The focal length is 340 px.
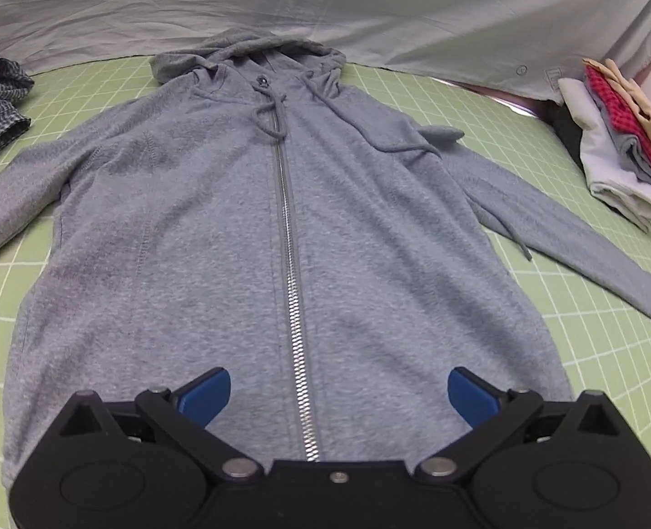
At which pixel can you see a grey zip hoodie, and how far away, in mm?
[225, 224], 227 mm

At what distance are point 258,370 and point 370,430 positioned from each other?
0.221ft

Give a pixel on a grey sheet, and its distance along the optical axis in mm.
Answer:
[379,11], 460 mm

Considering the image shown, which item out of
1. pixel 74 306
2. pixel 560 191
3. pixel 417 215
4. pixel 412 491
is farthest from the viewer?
pixel 560 191

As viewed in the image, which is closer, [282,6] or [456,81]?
[282,6]

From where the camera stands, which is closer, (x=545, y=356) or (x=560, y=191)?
(x=545, y=356)

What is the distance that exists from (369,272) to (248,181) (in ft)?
0.39

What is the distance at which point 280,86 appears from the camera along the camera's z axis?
368 mm

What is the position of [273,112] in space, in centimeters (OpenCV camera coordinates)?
(-5.5, -15.8, 32.6)

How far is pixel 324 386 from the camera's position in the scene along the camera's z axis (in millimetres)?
173

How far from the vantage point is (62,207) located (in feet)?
0.66

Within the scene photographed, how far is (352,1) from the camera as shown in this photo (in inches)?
17.40

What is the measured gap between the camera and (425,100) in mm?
473

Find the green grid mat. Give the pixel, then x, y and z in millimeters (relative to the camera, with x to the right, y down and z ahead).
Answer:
(607,344), at (286, 76, 249)

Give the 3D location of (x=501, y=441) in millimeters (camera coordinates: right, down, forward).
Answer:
(38, 38, 59)

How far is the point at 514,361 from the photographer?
0.642 ft

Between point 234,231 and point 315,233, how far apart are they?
0.06 meters

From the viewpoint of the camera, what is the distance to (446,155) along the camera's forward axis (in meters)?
0.36

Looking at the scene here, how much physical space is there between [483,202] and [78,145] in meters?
0.41

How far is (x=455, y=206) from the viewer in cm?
27.6
